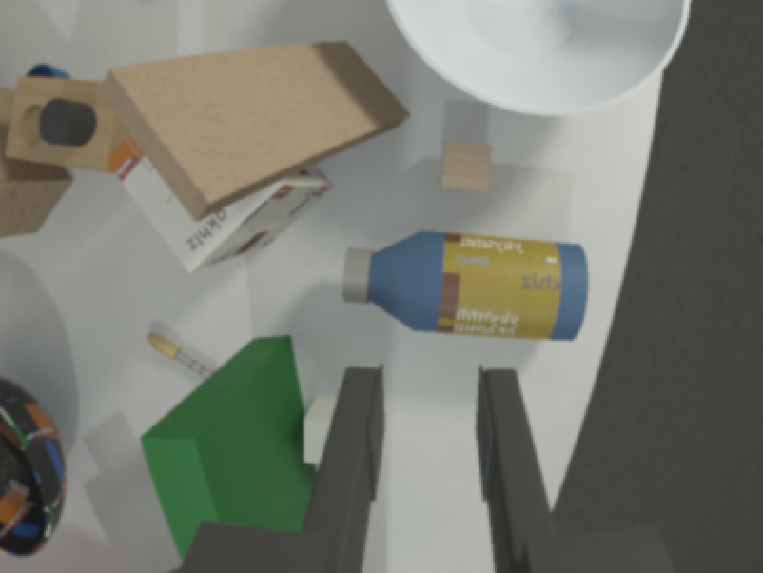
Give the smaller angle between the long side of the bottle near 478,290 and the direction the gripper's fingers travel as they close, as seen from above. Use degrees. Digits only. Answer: 4
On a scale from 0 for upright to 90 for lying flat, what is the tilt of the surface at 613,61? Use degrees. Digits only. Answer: 34
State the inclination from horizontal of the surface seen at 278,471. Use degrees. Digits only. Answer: 90
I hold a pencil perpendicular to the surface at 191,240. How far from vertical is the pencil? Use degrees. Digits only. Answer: 0
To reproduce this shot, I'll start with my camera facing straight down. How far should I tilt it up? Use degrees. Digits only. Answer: 12
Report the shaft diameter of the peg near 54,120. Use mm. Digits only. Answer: 24
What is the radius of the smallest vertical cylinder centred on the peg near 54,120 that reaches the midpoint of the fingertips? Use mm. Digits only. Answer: 204
